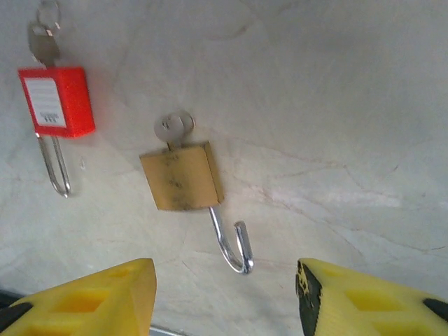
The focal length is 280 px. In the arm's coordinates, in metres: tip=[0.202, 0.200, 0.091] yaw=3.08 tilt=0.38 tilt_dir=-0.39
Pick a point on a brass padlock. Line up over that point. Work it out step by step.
Brass padlock: pixel (180, 176)
Where the gripper would land: (272, 184)
Error right in the image ≈ -0.053 m
Error up in the image ≈ 0.005 m
Image right, in the arm's axes = (cos(yaw), sin(yaw)) = (cos(3.08), sin(3.08)) = (-0.998, 0.062)
Image up, in the arm's axes = (-sin(yaw), cos(yaw)) = (-0.062, -0.998)
Move = error right * image right + error up * image up = -0.053 * (-0.998, 0.062) + 0.005 * (-0.062, -0.998) = (0.053, -0.008) m
Goal = tip + move = (0.202, 0.200) + (0.053, -0.008) = (0.255, 0.192) m
Length of the move = sqrt(0.053^2 + (-0.008)^2) = 0.054 m
Lined up already (within 0.02 m)? 0.054 >= 0.02, so no
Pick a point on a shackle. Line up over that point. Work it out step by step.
Shackle: pixel (231, 245)
Where the gripper would land: (272, 184)
Error right in the image ≈ -0.028 m
Error up in the image ≈ -0.051 m
Image right, in the arm's axes = (cos(yaw), sin(yaw)) = (cos(3.08), sin(3.08)) = (-0.998, 0.062)
Image up, in the arm's axes = (-sin(yaw), cos(yaw)) = (-0.062, -0.998)
Move = error right * image right + error up * image up = -0.028 * (-0.998, 0.062) + (-0.051) * (-0.062, -0.998) = (0.031, 0.049) m
Goal = tip + move = (0.202, 0.200) + (0.031, 0.049) = (0.233, 0.249) m
Length of the move = sqrt(0.031^2 + 0.049^2) = 0.058 m
Lined up already (within 0.02 m)? 0.058 >= 0.02, so no
